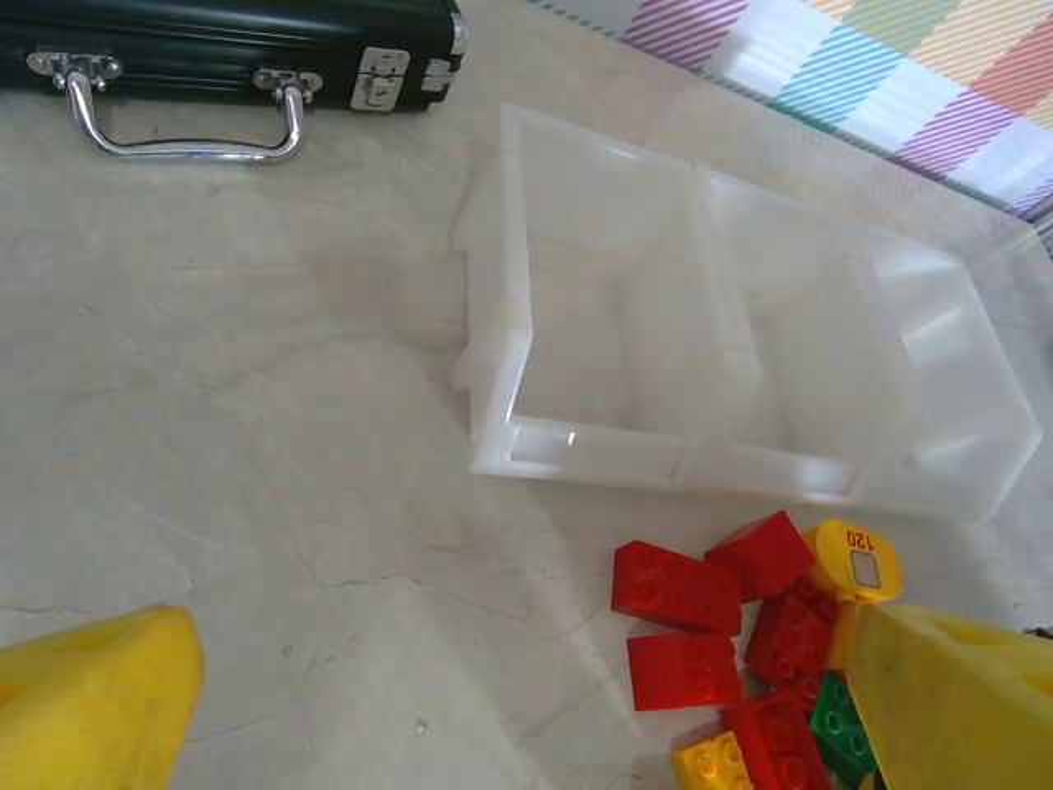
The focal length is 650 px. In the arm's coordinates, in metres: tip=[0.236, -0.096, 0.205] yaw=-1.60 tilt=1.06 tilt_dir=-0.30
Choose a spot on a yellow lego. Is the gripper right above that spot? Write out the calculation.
Yellow lego: at (711, 764)
Where the gripper would land: (303, 728)
Gap right in the picture ≈ 0.177 m
Gap up in the picture ≈ -0.012 m
Picture right, in the arm's axes = (cos(yaw), sin(yaw)) = (cos(-1.60), sin(-1.60)) = (-0.029, -1.000)
Picture up, in the arm's axes = (-sin(yaw), cos(yaw)) = (1.000, -0.029)
Move = gap right × picture right + gap up × picture up = 0.177 × (-0.029, -1.000) + (-0.012) × (1.000, -0.029) = (-0.017, -0.177) m
Goal = tip + move = (0.236, -0.096) + (-0.017, -0.177) = (0.219, -0.273) m
Distance to move = √((-0.017)² + (-0.177)²) = 0.178 m
Lined up (within 0.02 m)? 0.178 ≥ 0.02, so no
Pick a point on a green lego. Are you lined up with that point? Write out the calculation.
Green lego: at (839, 733)
Where the gripper would land: (303, 728)
Gap right in the picture ≈ 0.249 m
Gap up in the picture ≈ 0.001 m
Picture right, in the arm's axes = (cos(yaw), sin(yaw)) = (cos(-1.60), sin(-1.60)) = (-0.029, -1.000)
Picture up, in the arm's axes = (-sin(yaw), cos(yaw)) = (1.000, -0.029)
Move = gap right × picture right + gap up × picture up = 0.249 × (-0.029, -1.000) + 0.001 × (1.000, -0.029) = (-0.006, -0.249) m
Goal = tip + move = (0.236, -0.096) + (-0.006, -0.249) = (0.230, -0.345) m
Distance to move = √((-0.006)² + (-0.249)²) = 0.249 m
Lined up (within 0.02 m)? 0.249 ≥ 0.02, so no
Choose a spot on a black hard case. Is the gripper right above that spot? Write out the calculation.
Black hard case: at (176, 48)
Where the gripper would land: (303, 728)
Gap right in the picture ≈ -0.112 m
Gap up in the picture ≈ 0.281 m
Picture right, in the arm's axes = (cos(yaw), sin(yaw)) = (cos(-1.60), sin(-1.60)) = (-0.029, -1.000)
Picture up, in the arm's axes = (-sin(yaw), cos(yaw)) = (1.000, -0.029)
Move = gap right × picture right + gap up × picture up = -0.112 × (-0.029, -1.000) + 0.281 × (1.000, -0.029) = (0.284, 0.104) m
Goal = tip + move = (0.236, -0.096) + (0.284, 0.104) = (0.520, 0.008) m
Distance to move = √(0.284² + 0.104²) = 0.302 m
Lined up (within 0.02 m)? 0.302 ≥ 0.02, so no
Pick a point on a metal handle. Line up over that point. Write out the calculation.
Metal handle: at (78, 83)
Where the gripper would land: (303, 728)
Gap right in the picture ≈ -0.145 m
Gap up in the picture ≈ 0.254 m
Picture right, in the arm's axes = (cos(yaw), sin(yaw)) = (cos(-1.60), sin(-1.60)) = (-0.029, -1.000)
Picture up, in the arm's axes = (-sin(yaw), cos(yaw)) = (1.000, -0.029)
Move = gap right × picture right + gap up × picture up = -0.145 × (-0.029, -1.000) + 0.254 × (1.000, -0.029) = (0.258, 0.138) m
Goal = tip + move = (0.236, -0.096) + (0.258, 0.138) = (0.494, 0.042) m
Distance to move = √(0.258² + 0.138²) = 0.293 m
Lined up to begin with (within 0.02 m)? 0.293 ≥ 0.02, so no
